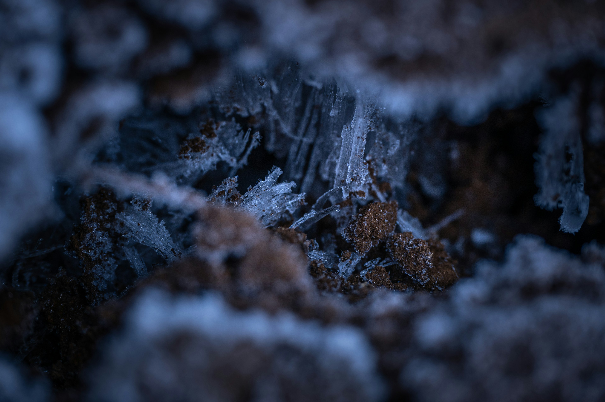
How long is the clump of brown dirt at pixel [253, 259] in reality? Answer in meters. About 0.017 meters, I think.
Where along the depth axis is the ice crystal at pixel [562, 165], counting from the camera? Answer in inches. Maybe 2.7 inches.
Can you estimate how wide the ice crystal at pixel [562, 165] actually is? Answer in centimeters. I'd say 0.8 centimeters.
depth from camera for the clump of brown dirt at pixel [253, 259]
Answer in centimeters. It's roughly 5.3 centimeters from the lens.
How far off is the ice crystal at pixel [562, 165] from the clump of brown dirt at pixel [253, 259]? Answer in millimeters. That's roughly 53 millimeters.
